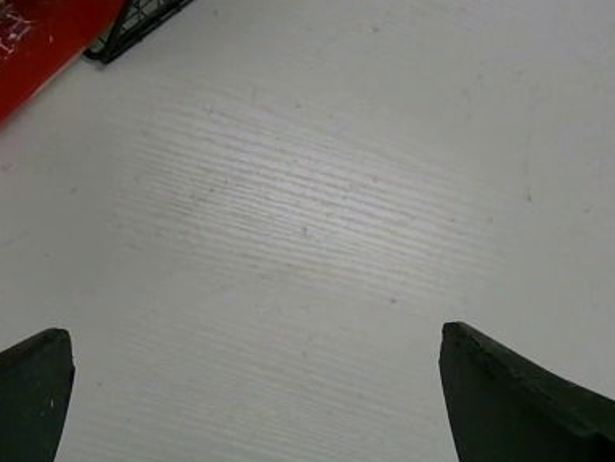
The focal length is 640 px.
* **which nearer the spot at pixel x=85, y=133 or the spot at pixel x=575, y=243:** the spot at pixel x=85, y=133
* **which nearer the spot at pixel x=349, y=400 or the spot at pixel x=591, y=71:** the spot at pixel x=349, y=400
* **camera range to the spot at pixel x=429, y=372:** 32 cm
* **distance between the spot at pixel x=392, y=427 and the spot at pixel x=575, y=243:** 15 cm
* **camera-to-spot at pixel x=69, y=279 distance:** 29 cm
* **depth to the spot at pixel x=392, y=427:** 31 cm
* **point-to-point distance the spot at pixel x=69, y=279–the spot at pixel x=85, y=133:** 7 cm
